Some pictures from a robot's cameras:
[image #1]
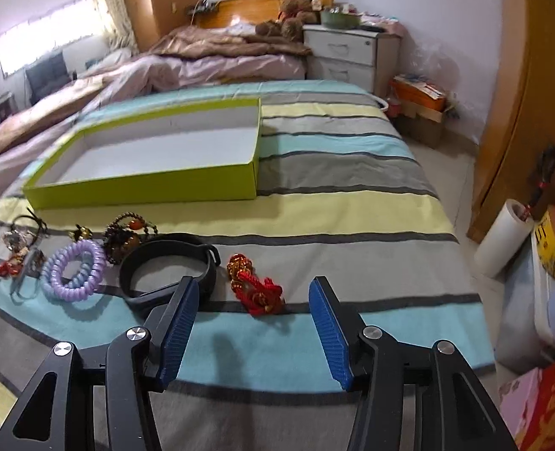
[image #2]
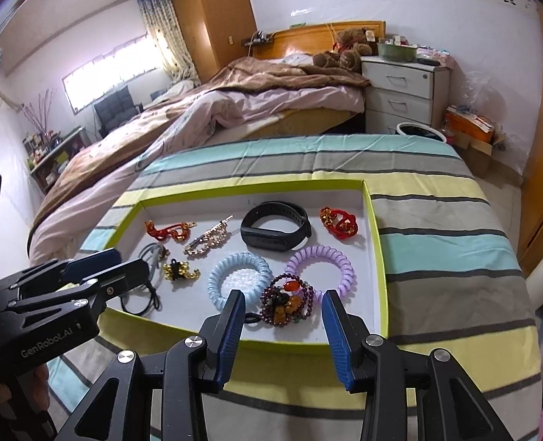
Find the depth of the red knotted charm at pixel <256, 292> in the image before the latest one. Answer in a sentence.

In camera coordinates, the red knotted charm at pixel <256, 292> in the image before the latest one has a depth of 13.7cm.

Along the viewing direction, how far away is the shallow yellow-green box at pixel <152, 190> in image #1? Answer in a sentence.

The photo places the shallow yellow-green box at pixel <152, 190> in image #1 at a depth of 19.5cm.

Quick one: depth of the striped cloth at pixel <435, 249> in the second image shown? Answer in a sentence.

The distance between the lens and the striped cloth at pixel <435, 249> in the second image shown is 16.7cm.

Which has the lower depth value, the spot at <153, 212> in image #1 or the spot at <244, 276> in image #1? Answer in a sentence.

Looking at the spot at <153, 212> in image #1 and the spot at <244, 276> in image #1, what sits nearer the lens is the spot at <244, 276> in image #1.

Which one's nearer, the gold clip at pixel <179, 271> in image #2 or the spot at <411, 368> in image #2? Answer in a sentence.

The nearer to the camera, of the gold clip at pixel <179, 271> in image #2 and the spot at <411, 368> in image #2, is the spot at <411, 368> in image #2.

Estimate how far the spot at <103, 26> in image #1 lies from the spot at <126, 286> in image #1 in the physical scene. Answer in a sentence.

distance from the spot at <126, 286> in image #1 to the spot at <103, 26> in image #1 is roughly 317.4cm

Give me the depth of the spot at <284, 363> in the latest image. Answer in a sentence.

Looking through the camera, the spot at <284, 363> in the latest image is about 13.4cm away.

